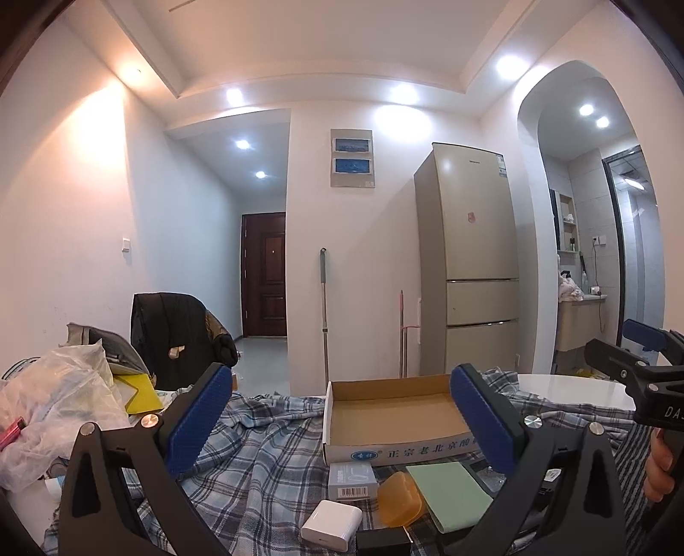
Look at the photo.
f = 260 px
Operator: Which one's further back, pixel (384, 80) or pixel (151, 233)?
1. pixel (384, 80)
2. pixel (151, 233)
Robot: 2
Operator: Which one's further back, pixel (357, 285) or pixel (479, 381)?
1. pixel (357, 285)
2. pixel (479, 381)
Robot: 1
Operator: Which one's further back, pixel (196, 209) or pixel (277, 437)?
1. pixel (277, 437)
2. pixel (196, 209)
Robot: 2
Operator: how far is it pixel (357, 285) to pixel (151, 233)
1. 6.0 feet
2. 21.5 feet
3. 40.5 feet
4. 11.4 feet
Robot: 1
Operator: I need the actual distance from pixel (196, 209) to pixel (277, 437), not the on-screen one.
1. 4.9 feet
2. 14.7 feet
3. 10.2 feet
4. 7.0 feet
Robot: 3
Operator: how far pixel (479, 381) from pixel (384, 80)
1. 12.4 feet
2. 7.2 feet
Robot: 2
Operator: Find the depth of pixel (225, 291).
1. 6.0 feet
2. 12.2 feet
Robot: 2
